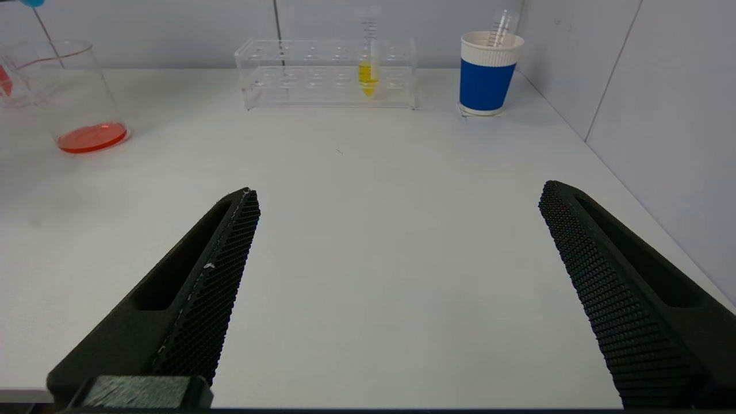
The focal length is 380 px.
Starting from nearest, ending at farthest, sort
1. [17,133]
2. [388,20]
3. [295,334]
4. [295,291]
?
[295,334] < [295,291] < [17,133] < [388,20]

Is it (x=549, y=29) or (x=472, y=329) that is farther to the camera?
(x=549, y=29)

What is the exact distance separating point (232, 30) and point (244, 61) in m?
0.165

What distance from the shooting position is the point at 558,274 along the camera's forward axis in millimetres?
284

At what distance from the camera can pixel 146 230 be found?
32.3cm

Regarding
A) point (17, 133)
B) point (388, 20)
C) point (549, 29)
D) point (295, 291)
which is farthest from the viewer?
point (388, 20)

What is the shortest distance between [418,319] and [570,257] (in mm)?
160

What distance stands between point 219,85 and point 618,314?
0.632m

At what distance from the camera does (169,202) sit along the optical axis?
35.5 cm

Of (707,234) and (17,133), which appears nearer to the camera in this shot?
(707,234)

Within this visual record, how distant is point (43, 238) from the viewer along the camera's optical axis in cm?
31.6

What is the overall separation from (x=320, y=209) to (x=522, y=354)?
0.204 m

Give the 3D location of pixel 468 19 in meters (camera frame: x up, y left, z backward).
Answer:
(0.324, -0.164, -0.626)

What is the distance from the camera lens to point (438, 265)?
0.292 m

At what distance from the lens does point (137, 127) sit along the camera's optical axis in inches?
18.76

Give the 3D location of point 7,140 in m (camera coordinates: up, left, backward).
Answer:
(0.086, 0.438, -0.448)

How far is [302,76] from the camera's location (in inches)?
22.12

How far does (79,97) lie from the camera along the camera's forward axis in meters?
0.398

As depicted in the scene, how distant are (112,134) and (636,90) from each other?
566mm

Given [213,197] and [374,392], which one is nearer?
[374,392]

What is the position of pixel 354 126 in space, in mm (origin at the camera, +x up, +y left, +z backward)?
(108, 21, -477)

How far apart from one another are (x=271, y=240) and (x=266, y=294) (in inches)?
2.28

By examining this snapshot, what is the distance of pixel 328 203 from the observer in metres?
0.354
